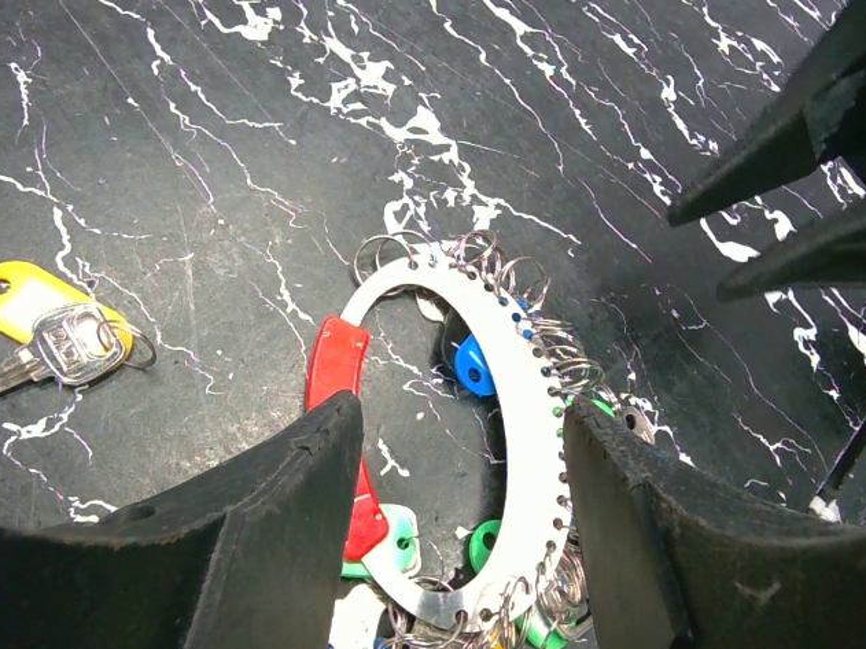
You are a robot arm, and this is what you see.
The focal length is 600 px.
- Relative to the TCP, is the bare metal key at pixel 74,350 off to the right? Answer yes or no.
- no
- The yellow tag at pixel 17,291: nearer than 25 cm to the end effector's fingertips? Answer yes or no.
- yes
